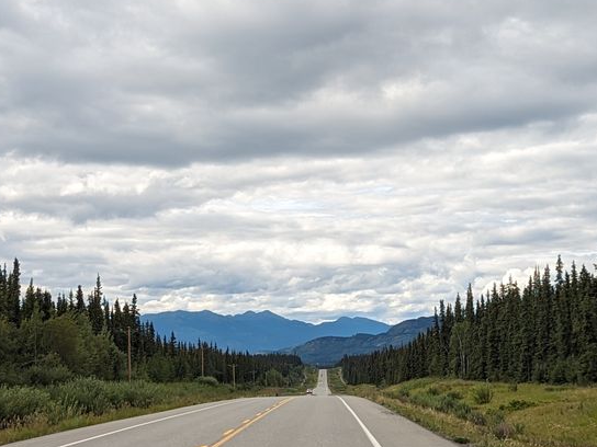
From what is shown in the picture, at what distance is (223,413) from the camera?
35179 mm

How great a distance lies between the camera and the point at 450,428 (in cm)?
2303

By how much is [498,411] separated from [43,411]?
28.4 metres

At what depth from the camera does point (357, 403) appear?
5045 centimetres

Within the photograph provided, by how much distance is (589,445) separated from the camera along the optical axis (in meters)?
25.3

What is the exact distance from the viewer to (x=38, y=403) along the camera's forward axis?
96.2 ft

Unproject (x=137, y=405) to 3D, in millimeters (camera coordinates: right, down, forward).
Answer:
(-9155, 10488, 43357)

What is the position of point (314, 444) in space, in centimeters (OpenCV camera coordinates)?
(41, 555, 1868)

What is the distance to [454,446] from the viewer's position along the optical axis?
18687mm

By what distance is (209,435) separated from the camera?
21253 mm

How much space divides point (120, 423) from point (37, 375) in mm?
42291

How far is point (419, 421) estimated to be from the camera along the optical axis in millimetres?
28280

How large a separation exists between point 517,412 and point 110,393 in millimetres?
24994

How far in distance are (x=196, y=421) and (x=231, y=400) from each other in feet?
122

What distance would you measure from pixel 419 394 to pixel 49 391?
87.8 ft

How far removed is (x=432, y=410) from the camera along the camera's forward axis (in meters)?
36.8

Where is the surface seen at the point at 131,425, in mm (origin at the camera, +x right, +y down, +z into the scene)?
(-5922, 7216, 26903)
